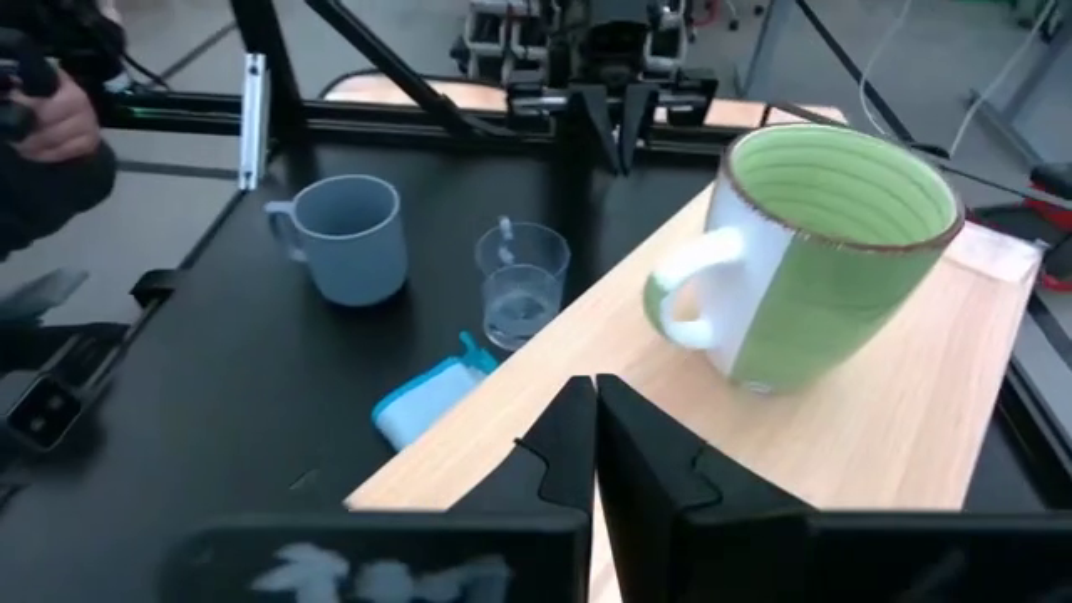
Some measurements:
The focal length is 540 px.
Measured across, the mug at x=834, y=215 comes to 8 centimetres.
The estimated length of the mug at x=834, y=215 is 12 centimetres.
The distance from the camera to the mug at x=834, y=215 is 25 centimetres.
